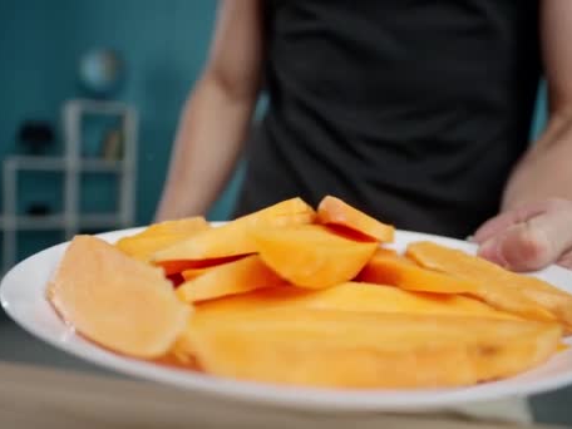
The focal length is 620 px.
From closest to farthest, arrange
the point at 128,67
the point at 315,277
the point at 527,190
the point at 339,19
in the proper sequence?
the point at 315,277, the point at 527,190, the point at 339,19, the point at 128,67

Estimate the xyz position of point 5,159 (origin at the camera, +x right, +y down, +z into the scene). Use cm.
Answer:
(-124, -24, 270)

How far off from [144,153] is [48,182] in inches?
18.2

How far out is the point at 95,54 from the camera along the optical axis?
2.55 m

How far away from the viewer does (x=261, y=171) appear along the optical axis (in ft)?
2.65

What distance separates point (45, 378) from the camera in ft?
1.18

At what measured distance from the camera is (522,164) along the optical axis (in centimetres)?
67

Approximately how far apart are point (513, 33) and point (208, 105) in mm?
427

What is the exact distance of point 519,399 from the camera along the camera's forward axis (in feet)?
1.78

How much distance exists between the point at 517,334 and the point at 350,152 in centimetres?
48

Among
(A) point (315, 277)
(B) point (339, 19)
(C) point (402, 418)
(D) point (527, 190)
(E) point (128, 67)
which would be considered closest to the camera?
(A) point (315, 277)

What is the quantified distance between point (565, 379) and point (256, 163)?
64cm

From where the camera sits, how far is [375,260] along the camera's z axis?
1.11 feet

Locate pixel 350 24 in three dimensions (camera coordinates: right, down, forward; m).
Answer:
(0.08, -0.22, 0.73)

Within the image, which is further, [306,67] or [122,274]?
[306,67]

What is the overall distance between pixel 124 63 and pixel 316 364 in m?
2.64

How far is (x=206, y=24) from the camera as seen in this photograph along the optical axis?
2.56 m

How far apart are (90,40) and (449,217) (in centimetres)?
237

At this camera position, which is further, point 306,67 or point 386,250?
point 306,67

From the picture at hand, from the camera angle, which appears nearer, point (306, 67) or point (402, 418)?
point (402, 418)

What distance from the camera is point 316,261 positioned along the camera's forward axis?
28 cm

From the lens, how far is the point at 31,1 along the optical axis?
8.78 feet

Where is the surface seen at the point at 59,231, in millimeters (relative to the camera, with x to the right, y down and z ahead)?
(-1005, 75, 2726)
